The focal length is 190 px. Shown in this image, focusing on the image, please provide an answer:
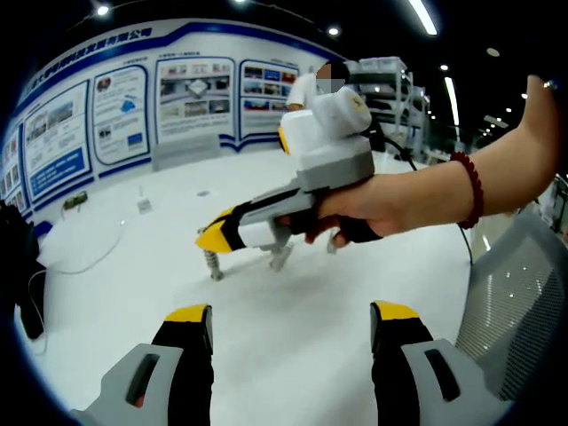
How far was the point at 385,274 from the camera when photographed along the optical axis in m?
0.22

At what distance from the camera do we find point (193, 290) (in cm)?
19.8

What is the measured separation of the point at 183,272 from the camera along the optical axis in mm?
224

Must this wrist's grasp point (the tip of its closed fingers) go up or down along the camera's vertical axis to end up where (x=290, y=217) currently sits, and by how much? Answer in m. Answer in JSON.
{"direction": "up", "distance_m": 0.058}

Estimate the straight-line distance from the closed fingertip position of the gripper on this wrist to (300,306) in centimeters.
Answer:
8.2

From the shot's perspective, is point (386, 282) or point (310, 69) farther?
point (310, 69)

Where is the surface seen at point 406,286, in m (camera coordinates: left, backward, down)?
(-0.158, -0.201, 0.091)

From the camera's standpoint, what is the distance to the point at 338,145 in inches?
4.85

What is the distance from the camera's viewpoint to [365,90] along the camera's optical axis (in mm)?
2978

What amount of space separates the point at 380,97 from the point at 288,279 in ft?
13.70

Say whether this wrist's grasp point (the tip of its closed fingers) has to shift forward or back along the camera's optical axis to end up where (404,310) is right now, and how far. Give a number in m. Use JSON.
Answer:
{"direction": "back", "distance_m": 0.033}

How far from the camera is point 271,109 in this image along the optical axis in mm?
2273

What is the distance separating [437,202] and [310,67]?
3.23 m

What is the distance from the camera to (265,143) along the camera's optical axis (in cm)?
247.2

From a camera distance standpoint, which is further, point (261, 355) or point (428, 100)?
point (428, 100)

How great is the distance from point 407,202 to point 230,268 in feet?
0.72

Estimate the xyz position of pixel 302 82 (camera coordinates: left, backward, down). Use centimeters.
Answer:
(-12.0, -125.7, -111.3)

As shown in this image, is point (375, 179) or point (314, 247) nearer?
point (375, 179)

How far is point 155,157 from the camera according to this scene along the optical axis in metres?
0.85

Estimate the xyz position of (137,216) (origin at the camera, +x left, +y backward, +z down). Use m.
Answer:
(0.380, -0.364, -0.001)

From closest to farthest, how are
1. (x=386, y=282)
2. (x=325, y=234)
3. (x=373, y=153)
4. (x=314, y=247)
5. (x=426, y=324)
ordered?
(x=426, y=324)
(x=386, y=282)
(x=314, y=247)
(x=325, y=234)
(x=373, y=153)

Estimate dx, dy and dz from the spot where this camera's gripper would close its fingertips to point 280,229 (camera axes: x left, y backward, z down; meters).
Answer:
(0.009, -0.039, -0.049)

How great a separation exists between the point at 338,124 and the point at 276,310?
182mm

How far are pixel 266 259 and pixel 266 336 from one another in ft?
0.39

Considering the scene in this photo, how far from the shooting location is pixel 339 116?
10.9cm

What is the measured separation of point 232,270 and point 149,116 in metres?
2.13

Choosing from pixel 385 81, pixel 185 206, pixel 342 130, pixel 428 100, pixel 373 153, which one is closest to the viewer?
pixel 342 130
